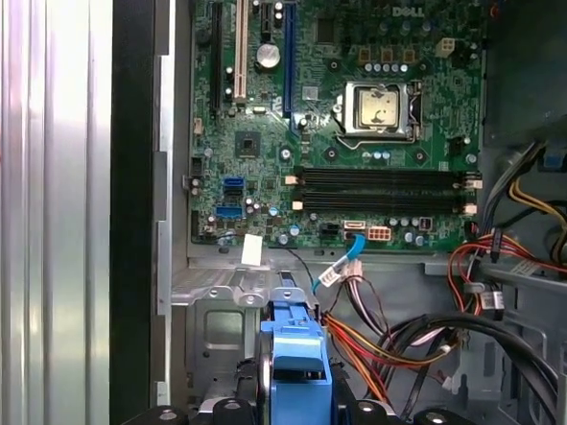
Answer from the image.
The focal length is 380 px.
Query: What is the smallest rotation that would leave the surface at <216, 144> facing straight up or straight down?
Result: about 1 degree
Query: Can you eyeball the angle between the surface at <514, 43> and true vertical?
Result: about 4 degrees
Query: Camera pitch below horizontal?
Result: about 86 degrees
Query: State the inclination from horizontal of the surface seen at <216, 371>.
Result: about 2 degrees
